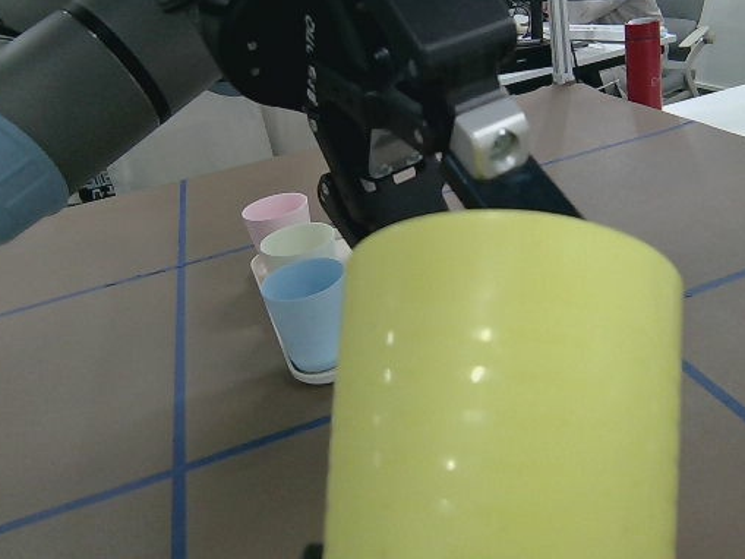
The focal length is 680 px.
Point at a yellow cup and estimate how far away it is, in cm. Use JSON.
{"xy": [505, 416], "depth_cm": 11.3}
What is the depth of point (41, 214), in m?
0.32
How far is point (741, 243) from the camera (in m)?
0.70
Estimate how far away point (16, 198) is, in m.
0.30
